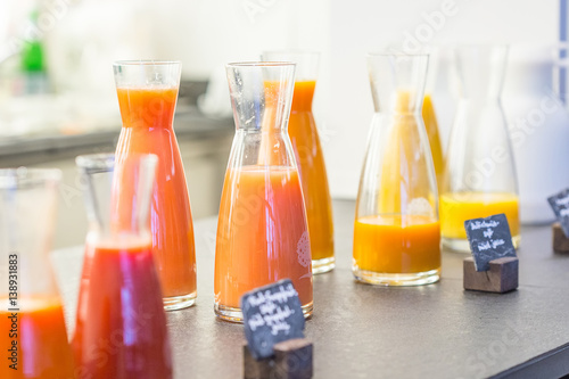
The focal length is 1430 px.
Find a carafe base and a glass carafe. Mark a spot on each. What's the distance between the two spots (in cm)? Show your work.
Carafe base: at (239, 315), depth ≈ 151.7 cm
Glass carafe: at (262, 192), depth ≈ 148.2 cm
Offset in the image plane ≈ 13.3 cm
Depth offset = 151.7 - 148.2 = 3.5 cm
Straight-line distance = √(offset in the image plane² + depth offset²) = √(13.3² + 3.5²) = 13.8 cm
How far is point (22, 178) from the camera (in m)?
1.21
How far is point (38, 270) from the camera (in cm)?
123.7
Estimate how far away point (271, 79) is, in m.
1.46
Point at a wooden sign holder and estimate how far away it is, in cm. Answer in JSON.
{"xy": [492, 277], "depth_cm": 165.7}
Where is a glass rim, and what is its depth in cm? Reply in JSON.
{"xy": [108, 161], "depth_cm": 123.0}
